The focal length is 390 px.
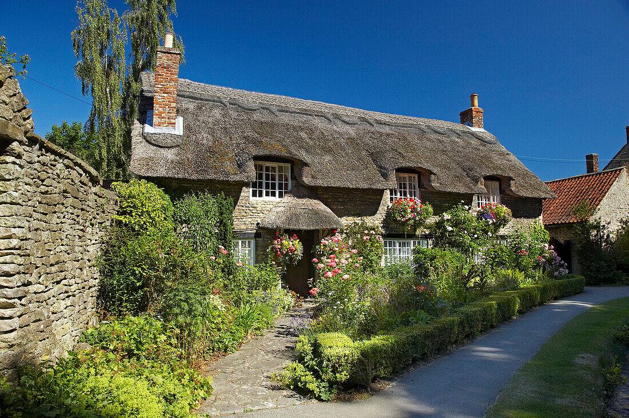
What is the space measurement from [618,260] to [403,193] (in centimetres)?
948

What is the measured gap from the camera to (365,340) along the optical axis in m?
5.01

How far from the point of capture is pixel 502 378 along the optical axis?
4.73 metres

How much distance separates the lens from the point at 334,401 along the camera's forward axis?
4.34 metres

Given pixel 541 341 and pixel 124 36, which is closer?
pixel 541 341

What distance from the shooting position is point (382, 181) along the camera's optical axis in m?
11.1

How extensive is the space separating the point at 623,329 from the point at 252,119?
9987 millimetres

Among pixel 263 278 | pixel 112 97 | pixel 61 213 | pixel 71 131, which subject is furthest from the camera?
pixel 71 131

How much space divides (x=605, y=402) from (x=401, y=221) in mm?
7840

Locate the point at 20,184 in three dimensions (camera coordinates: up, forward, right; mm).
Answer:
(234, 3625, -2768)

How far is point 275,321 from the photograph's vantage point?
796cm

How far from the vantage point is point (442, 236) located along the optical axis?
479 inches

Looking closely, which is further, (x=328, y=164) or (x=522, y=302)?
(x=328, y=164)

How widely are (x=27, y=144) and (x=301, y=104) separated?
11357mm

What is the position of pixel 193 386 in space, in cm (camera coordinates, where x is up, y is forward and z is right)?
(-195, 424, -133)

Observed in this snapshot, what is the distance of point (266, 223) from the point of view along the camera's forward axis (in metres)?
9.73

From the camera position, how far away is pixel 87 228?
17.7ft

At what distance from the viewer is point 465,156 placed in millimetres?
13914

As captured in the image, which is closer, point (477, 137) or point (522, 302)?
point (522, 302)

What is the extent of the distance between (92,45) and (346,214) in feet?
37.7

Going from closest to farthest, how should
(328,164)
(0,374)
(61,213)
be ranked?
1. (0,374)
2. (61,213)
3. (328,164)

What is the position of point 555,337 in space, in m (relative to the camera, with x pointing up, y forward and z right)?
(-2.16, 6.45, 4.03)

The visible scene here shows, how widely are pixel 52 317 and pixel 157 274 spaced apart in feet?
6.98
